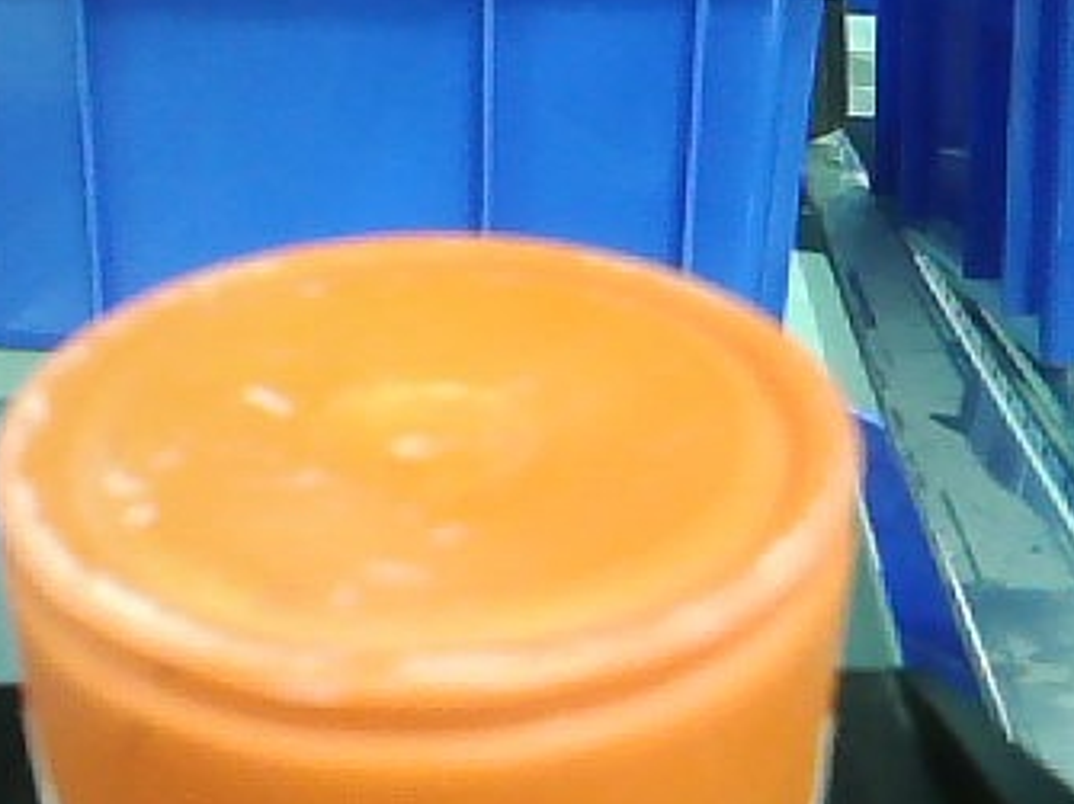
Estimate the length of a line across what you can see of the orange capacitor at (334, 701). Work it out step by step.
Actual size: about 4.1 cm
Edges: (24, 701), (835, 701)
Size in pixels = 835 - 24 = 811 px
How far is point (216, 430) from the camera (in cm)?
8.5
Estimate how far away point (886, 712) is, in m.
0.11
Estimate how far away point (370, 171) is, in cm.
54.2
